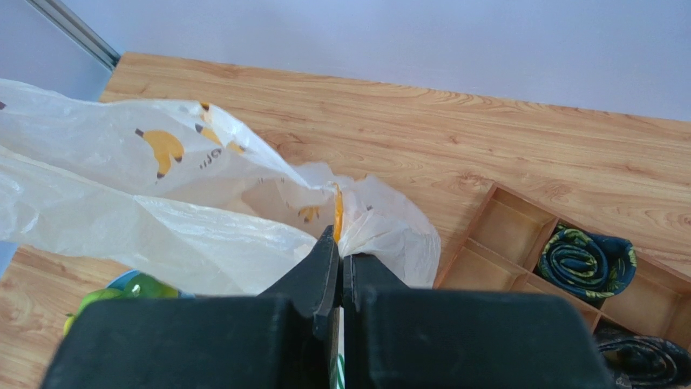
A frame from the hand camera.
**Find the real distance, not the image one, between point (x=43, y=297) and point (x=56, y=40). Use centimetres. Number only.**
48

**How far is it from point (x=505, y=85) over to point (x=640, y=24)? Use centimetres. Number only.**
17

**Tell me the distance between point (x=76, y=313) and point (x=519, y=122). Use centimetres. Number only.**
76

